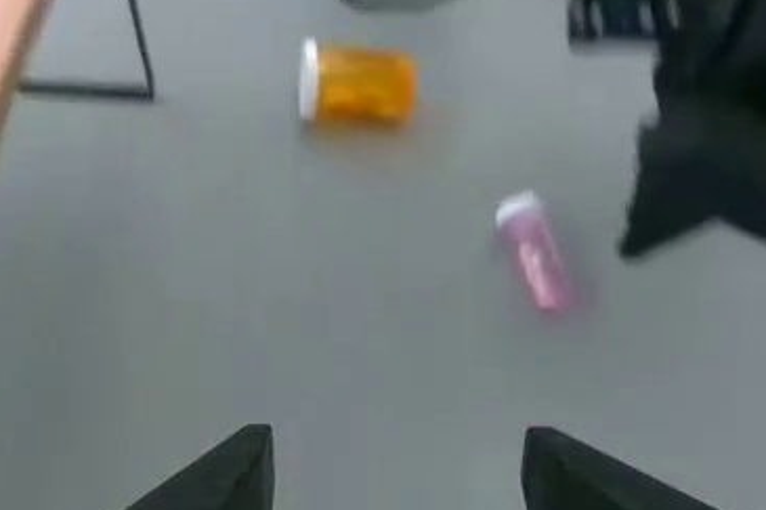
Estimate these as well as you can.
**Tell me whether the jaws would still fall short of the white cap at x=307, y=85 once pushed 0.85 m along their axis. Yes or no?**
no

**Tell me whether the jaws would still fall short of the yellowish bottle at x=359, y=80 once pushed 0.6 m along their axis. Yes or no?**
no

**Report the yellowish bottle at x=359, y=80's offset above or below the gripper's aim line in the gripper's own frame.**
up by 0.060 m

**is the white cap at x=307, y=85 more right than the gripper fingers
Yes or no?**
no

